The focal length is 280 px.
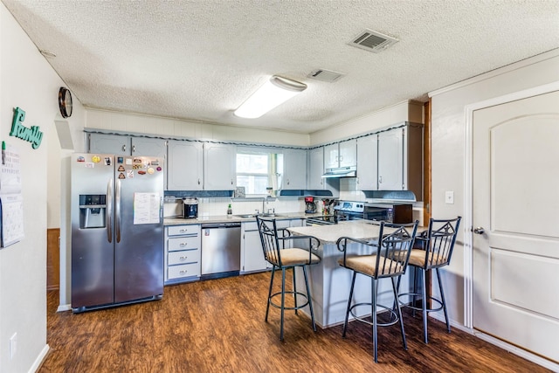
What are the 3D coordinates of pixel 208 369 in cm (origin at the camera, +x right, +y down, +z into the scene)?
(-52, 134, 208)

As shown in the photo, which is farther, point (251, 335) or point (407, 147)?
point (407, 147)

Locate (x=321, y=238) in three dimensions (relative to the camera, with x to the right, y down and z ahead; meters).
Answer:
(0.37, 0.45, 2.45)

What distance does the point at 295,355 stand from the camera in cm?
225

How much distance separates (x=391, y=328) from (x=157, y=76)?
127 inches

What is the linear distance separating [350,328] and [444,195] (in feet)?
5.31

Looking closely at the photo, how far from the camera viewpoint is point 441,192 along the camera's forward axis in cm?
293

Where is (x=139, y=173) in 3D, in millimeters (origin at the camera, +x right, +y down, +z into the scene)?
(-1606, -150, 3248)

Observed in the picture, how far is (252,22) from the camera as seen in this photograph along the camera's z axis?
1.80 metres

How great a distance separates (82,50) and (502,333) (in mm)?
4080

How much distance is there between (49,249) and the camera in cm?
372

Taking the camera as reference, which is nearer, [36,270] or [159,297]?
[36,270]

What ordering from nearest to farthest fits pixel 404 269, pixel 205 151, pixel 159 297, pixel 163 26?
pixel 163 26 → pixel 404 269 → pixel 159 297 → pixel 205 151

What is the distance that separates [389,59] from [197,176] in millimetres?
3036

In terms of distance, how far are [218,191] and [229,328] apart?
2423 millimetres

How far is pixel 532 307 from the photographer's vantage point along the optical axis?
2223 millimetres

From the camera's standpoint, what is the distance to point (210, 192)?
463 centimetres

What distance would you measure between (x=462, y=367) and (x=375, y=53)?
246 cm

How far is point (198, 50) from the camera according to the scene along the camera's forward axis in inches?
85.2

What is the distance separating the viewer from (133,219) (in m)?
3.22

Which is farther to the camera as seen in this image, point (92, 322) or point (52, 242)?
point (52, 242)

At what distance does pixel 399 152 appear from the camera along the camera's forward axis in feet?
10.9

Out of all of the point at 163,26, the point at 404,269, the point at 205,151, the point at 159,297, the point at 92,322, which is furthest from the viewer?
the point at 205,151
